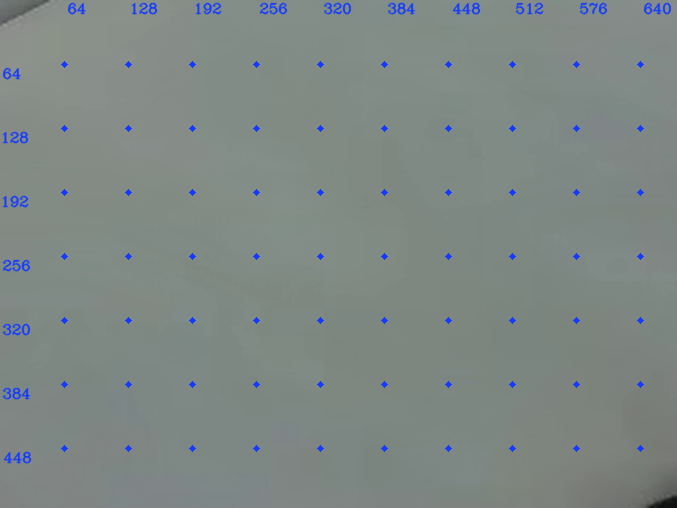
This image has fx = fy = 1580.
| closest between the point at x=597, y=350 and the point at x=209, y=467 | The point at x=209, y=467. |
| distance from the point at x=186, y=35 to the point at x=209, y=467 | 22.1 centimetres. |
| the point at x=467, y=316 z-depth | 51.1 centimetres. |
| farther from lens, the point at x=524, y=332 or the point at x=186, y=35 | The point at x=186, y=35. |
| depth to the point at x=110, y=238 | 49.7 centimetres. |
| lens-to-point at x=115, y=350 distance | 45.9 centimetres. |
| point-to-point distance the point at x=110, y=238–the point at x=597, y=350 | 16.0 centimetres. |
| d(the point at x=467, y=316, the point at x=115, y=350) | 11.8 centimetres. |
